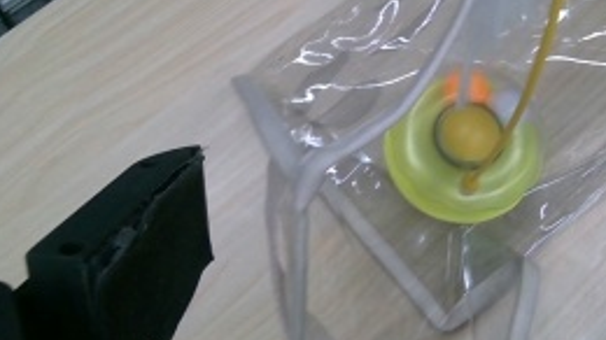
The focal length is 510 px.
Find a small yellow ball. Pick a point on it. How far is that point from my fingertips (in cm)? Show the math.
Where the fingertips would meet: at (413, 180), depth ≈ 11.4 cm
Small yellow ball: at (467, 126), depth ≈ 28.9 cm
Forward = object depth - fingertip depth = 28.9 - 11.4 = 17.5 cm
Right of the fingertips ≈ 4.5 cm
Down from the fingertips ≈ -1.9 cm
Distance = √(forward² + right² + down²) = √(17.5² + 4.5² + (-1.9)²) = 18.2 cm
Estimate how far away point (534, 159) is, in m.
0.293
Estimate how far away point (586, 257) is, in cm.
30.8
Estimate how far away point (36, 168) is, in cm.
33.1
